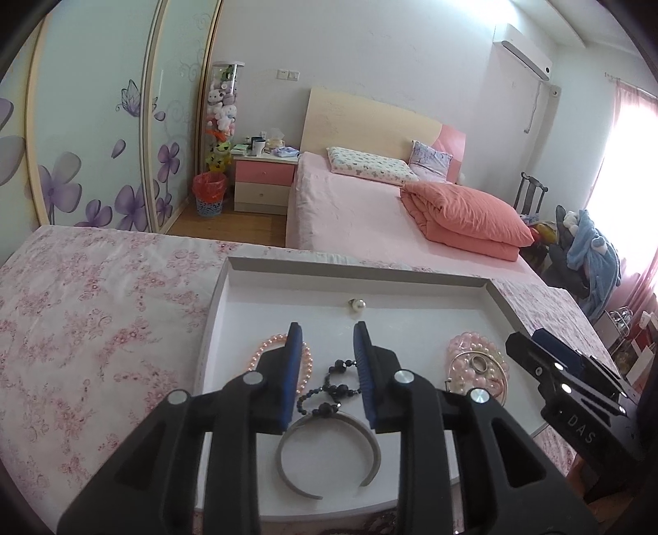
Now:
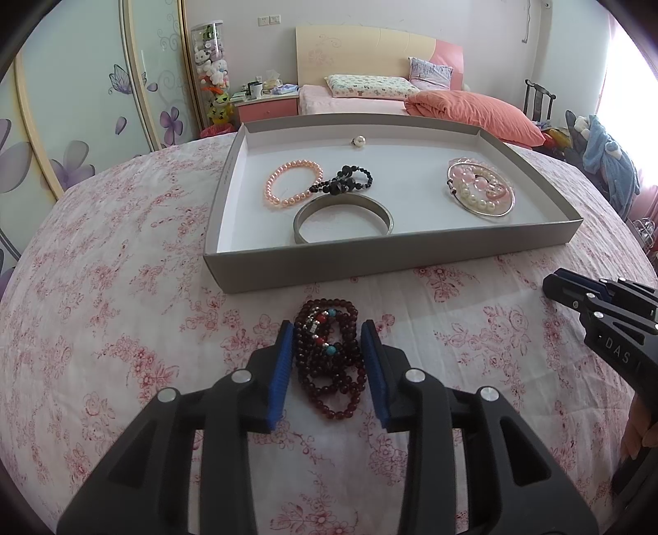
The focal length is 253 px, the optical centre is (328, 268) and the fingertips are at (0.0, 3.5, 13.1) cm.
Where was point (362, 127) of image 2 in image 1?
[363, 284]
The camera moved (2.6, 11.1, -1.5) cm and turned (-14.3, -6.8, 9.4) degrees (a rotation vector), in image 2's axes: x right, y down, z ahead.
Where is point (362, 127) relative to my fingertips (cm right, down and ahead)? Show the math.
Same point in image 1: (363, 284)
Lens distortion: too large to triangulate
Depth by eye ≈ 26.8 cm
Right of the camera ≈ 4.1 cm
Down from the camera ≈ -16.9 cm
From the fingertips = (right, down, depth) - fingertips = (4.1, -16.9, 26.8) - (0.0, 3.5, 13.1) = (4.1, -20.4, 13.7) cm
Is that point where the fingertips would close? no
